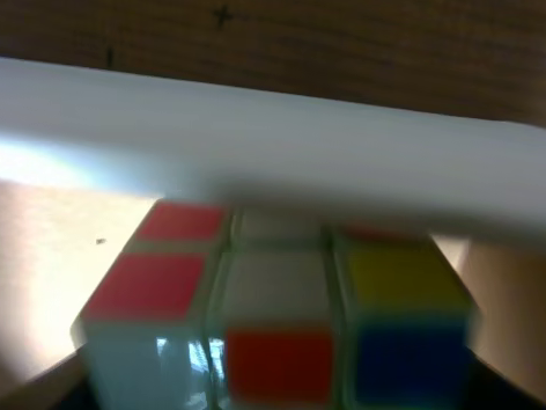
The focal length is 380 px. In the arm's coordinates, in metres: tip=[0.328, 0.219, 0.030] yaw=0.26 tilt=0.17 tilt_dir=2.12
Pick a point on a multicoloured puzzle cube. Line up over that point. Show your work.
Multicoloured puzzle cube: pixel (278, 306)
Spot straight below the gripper: (286, 265)
Error right in the picture ≈ 0.002 m
Error up in the picture ≈ 0.027 m (as if seen from straight overhead; perspective puts the point's pixel below the landing spot)
Picture right, in the arm's axes = (cos(yaw), sin(yaw)) = (cos(0.26), sin(0.26)) = (0.966, 0.257)
Picture up, in the arm's axes = (-sin(yaw), cos(yaw)) = (-0.257, 0.966)
Move = error right · picture right + error up · picture up = 0.002 · (0.966, 0.257) + 0.027 · (-0.257, 0.966) = (-0.005, 0.027) m
Target = tip + move = (0.328, 0.219) + (-0.005, 0.027) = (0.323, 0.246) m
Distance to move = √((-0.005)² + 0.027²) = 0.027 m
Lined up before the move (within 0.02 m)? 0.027 ≥ 0.02, so no
